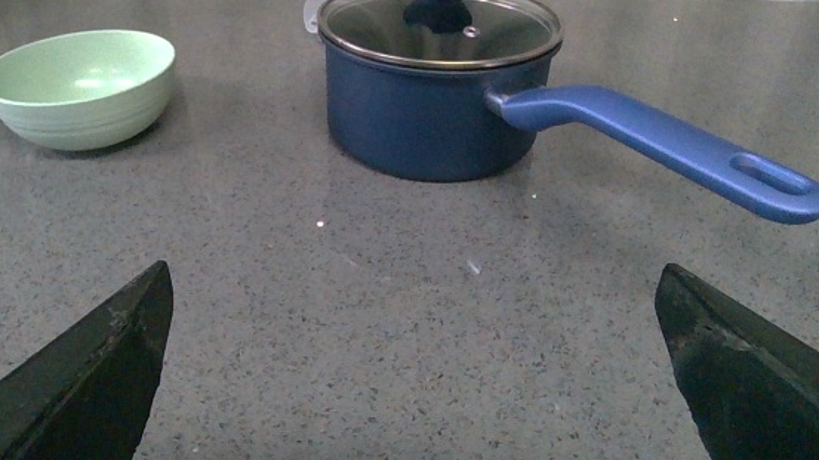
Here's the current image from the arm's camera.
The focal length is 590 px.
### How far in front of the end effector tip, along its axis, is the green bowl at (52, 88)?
343 millimetres in the pointing direction.

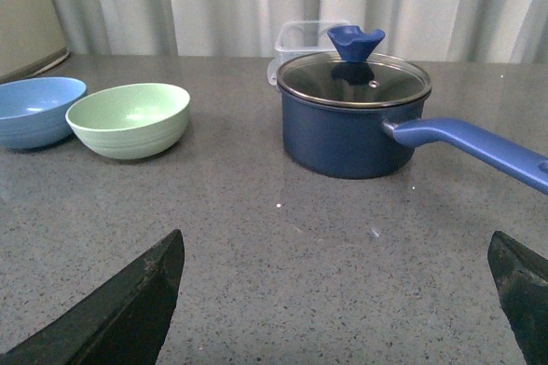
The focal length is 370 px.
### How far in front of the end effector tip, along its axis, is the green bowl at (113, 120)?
346 millimetres in the pointing direction.

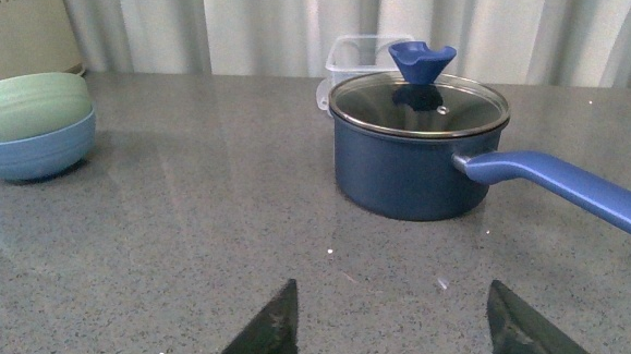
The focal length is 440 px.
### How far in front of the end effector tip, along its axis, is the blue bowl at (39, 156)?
297 millimetres in the pointing direction.

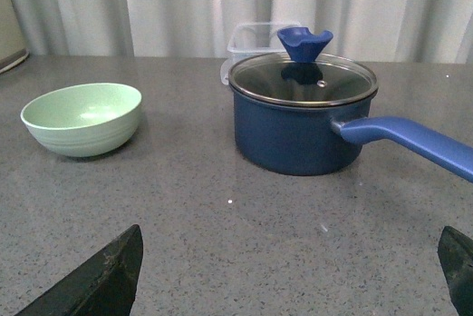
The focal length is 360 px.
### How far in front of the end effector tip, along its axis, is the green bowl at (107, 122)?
272 millimetres in the pointing direction.

